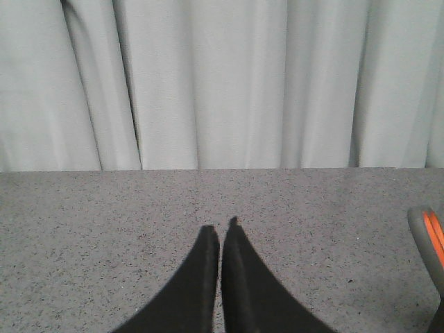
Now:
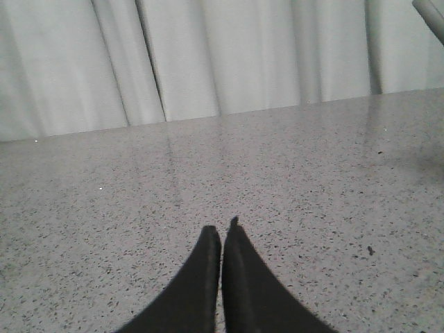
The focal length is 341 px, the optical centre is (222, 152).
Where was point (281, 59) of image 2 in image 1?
[267, 125]
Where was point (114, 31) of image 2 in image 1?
[94, 75]
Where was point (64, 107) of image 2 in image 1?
[32, 142]
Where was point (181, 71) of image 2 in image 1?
[163, 124]
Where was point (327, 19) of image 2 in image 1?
[318, 94]
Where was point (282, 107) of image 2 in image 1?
[261, 169]
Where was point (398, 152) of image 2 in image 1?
[365, 282]
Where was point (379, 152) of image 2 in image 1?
[348, 280]
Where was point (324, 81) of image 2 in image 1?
[306, 148]
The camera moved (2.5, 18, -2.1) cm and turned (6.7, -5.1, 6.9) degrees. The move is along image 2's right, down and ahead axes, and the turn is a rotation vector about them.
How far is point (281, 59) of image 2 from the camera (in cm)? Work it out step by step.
In image 1: (267, 125)
Lens distortion: small
Corrected for the turn = (267, 125) rotated by (-6.7, 5.1, -6.9) degrees = (297, 158)
Disparity in y = 158 - 59 = 99 px
Pixels from centre = 158 - 152 = 6 px
Depth = (focal length × move down - pixels from centre × move ahead) / disparity = (341 × 18 - 6 × (-2.1)) / 99 = (6138 - (-12.6)) / 99 = 6150.6 / 99 = 62.1 cm
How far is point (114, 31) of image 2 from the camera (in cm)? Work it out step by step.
In image 1: (94, 75)
Lens distortion: small
Corrected for the turn = (94, 75) rotated by (-6.7, 5.1, -6.9) degrees = (124, 131)
Disparity in y = 131 - 31 = 100 px
Pixels from centre = 131 - 152 = -21 px
Depth = (focal length × move down - pixels from centre × move ahead) / disparity = (341 × 18 - (-21) × (-2.1)) / 100 = (6138 - 44.1) / 100 = 6093.9 / 100 = 60.9 cm
